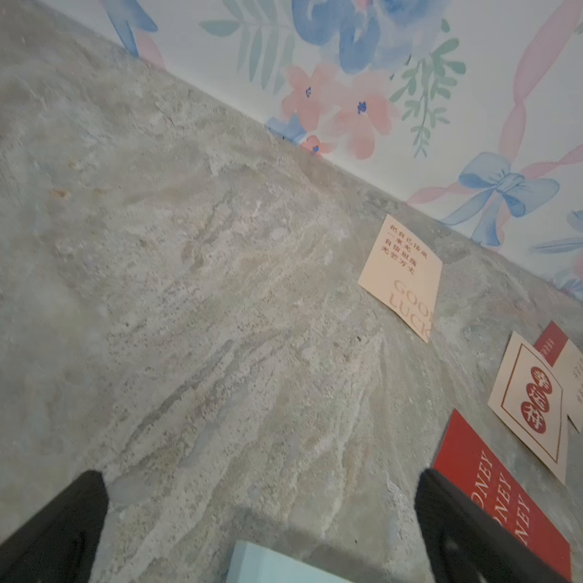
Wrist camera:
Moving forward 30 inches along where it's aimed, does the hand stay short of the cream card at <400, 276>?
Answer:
no
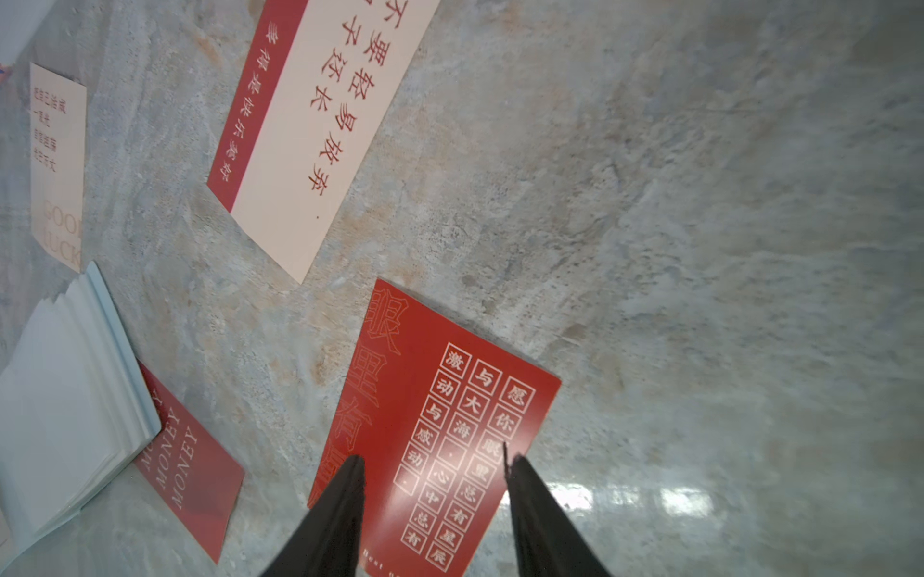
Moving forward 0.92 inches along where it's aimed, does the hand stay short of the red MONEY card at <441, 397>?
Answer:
yes
